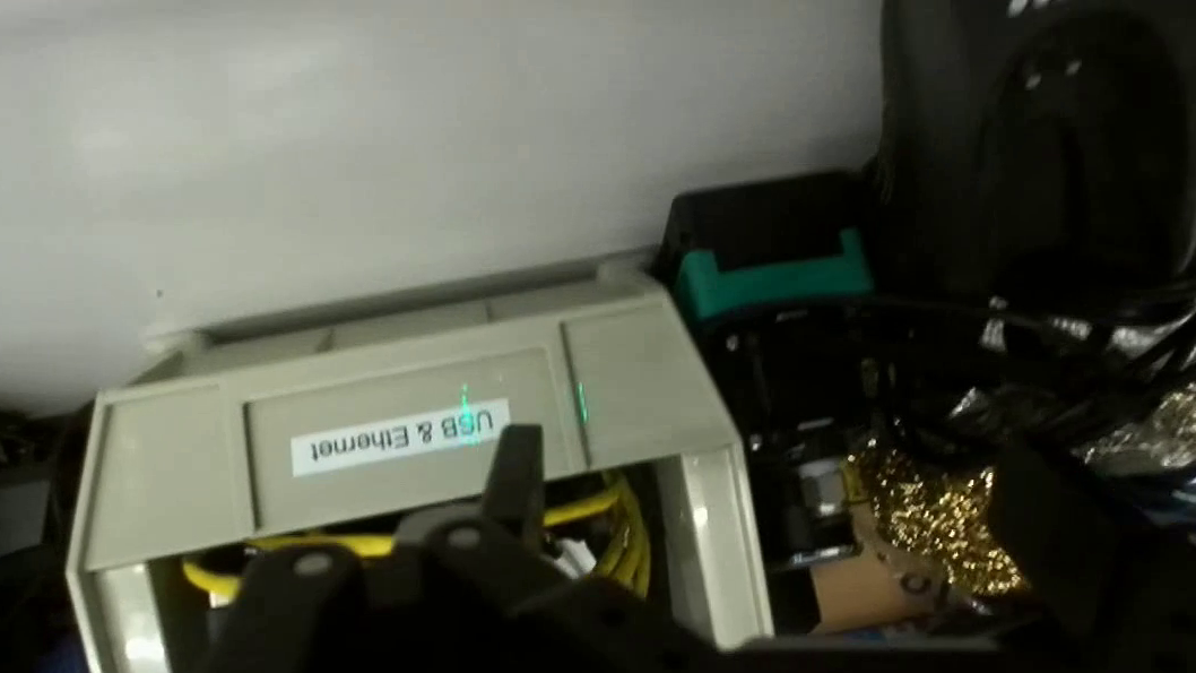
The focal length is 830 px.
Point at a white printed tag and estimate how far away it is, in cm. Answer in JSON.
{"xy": [465, 425], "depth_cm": 27.0}
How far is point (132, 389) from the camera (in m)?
0.271
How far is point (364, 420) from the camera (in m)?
0.270
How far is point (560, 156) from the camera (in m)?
0.291
